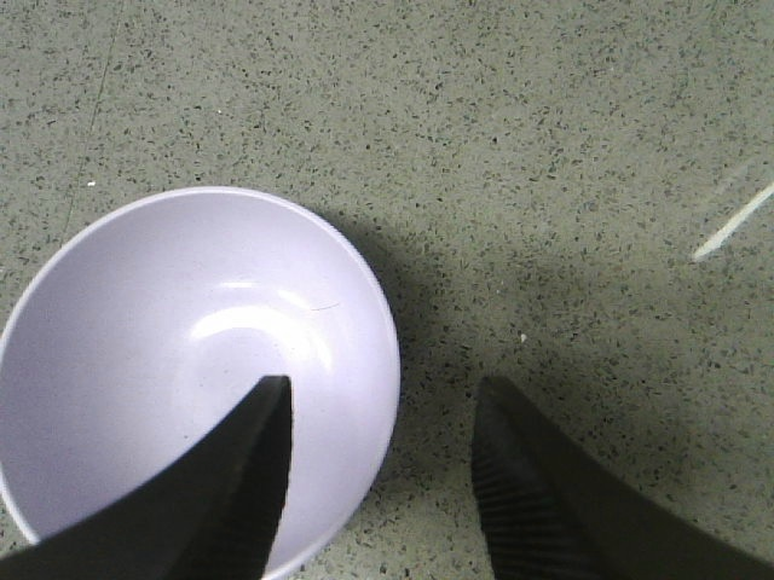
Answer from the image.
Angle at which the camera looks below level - 73 degrees
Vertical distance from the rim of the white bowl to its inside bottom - 0.05 m
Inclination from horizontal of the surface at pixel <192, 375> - 9 degrees
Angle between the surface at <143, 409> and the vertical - 56 degrees
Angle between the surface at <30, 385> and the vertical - 30 degrees
